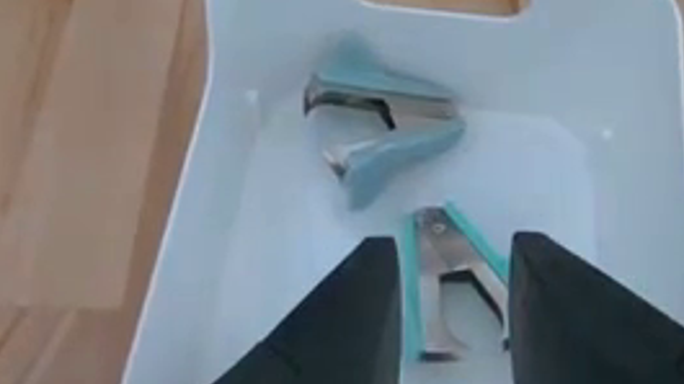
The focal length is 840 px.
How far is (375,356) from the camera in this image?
7.5cm

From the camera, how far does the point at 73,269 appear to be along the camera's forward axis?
0.942 feet

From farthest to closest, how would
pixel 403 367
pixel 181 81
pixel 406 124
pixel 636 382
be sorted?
pixel 181 81
pixel 406 124
pixel 403 367
pixel 636 382

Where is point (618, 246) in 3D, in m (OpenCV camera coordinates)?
(0.091, 0.018, 0.273)

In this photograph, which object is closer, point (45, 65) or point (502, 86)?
point (502, 86)

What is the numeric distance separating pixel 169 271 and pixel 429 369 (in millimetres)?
86

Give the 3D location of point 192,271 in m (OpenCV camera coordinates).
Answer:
(-0.045, 0.024, 0.258)

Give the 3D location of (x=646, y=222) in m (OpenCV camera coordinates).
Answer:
(0.093, 0.009, 0.253)

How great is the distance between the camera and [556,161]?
0.969ft

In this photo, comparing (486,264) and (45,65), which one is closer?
(486,264)

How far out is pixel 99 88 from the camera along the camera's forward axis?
1.057 feet

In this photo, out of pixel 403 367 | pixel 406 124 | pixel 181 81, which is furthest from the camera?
pixel 181 81

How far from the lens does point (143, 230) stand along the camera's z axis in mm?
293

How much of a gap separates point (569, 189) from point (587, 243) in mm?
21

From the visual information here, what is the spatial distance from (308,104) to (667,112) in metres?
0.122

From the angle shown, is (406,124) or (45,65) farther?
(45,65)

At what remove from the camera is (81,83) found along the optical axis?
32.3 centimetres

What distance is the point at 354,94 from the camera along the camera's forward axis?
290 mm

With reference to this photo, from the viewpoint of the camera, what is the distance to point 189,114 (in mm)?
315

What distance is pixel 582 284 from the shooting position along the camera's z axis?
0.089m

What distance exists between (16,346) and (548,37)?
0.197 meters

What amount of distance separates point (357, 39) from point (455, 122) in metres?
0.045

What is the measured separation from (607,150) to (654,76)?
0.047 meters
